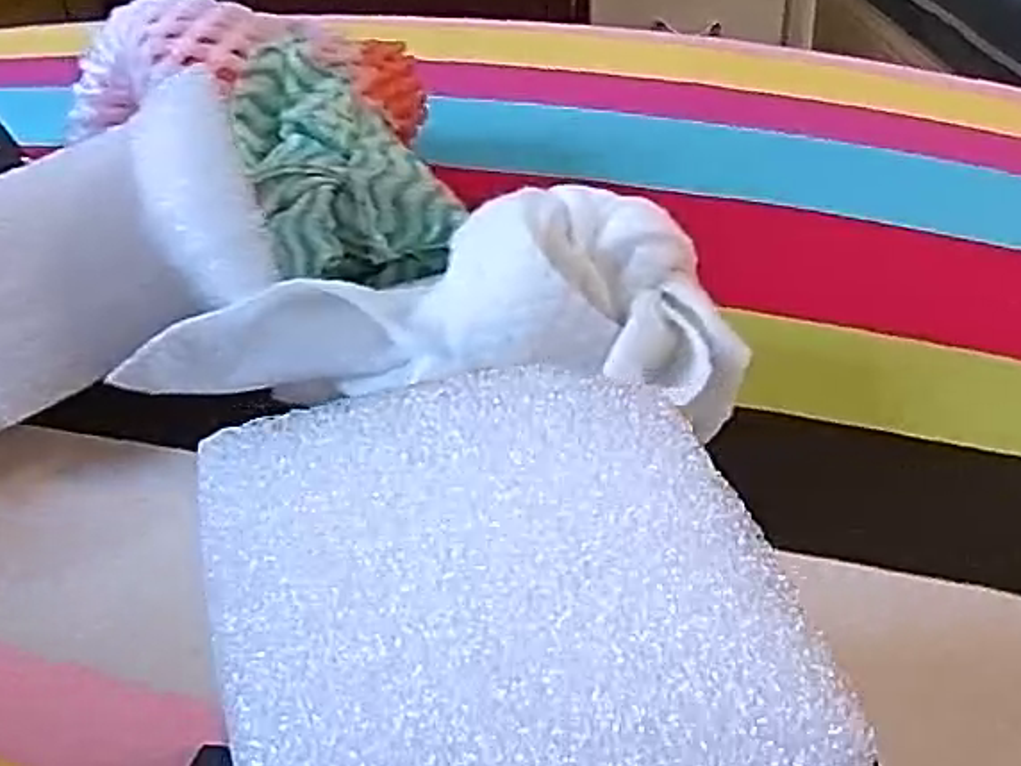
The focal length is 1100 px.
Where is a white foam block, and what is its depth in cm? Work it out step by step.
Position in the image: (523, 697)
Opposite edges: (236, 757), (811, 633)
Apparent size = √((811 − 236)² + (757 − 633)²) = 588 px
Actual size ≈ 6.1 cm
Depth = focal length × actual size / apparent size = 1100 × 6.1 / 588 = 11.4 cm
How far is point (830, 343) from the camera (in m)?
0.261
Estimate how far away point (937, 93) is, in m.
0.409
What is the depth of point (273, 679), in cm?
10.9
